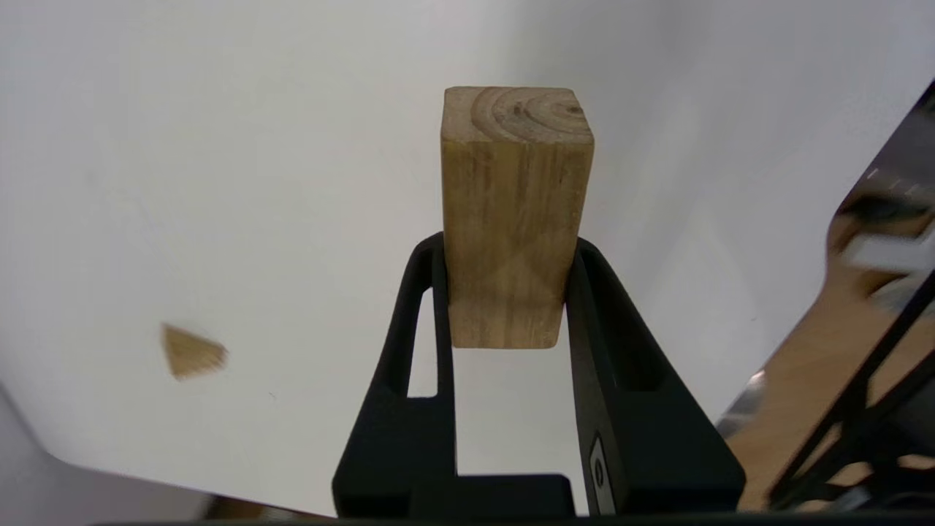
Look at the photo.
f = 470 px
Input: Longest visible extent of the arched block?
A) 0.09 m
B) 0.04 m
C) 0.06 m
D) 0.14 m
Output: C)
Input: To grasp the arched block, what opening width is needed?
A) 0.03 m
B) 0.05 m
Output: A)
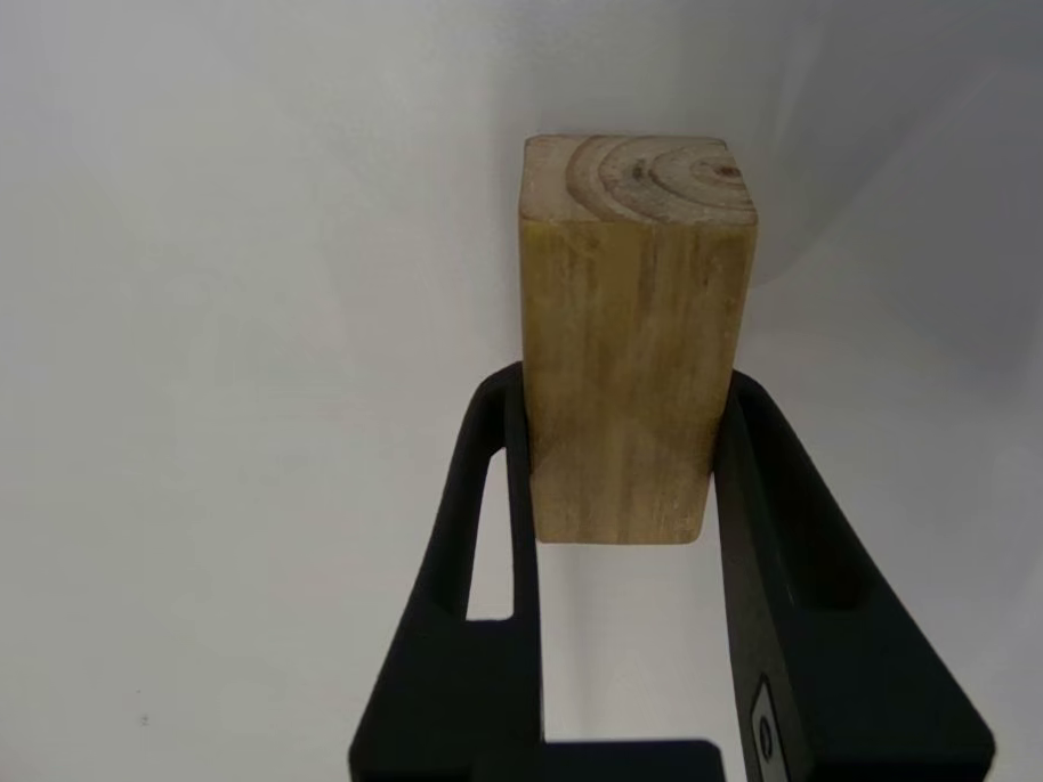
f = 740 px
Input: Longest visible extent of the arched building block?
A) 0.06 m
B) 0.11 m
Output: A)
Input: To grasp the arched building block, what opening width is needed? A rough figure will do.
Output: 0.03 m
